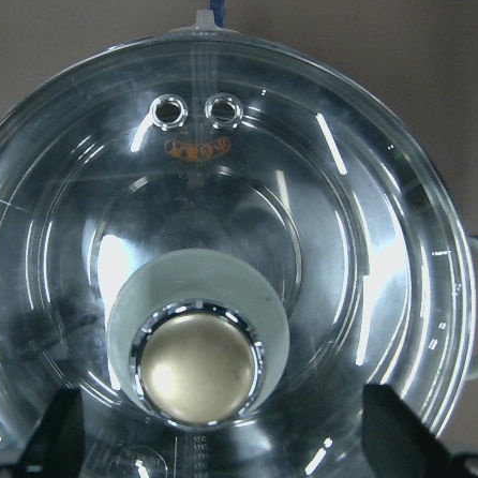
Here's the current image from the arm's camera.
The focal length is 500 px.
distance, fingertips to the lid @ (219,146) (inches):
5
